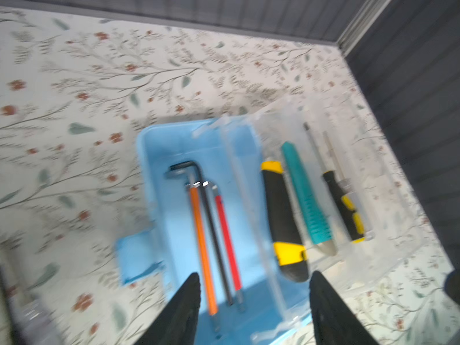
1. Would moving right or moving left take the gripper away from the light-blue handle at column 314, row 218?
left
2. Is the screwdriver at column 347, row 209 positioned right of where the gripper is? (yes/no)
yes
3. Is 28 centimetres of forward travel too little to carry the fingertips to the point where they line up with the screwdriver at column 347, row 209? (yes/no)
no
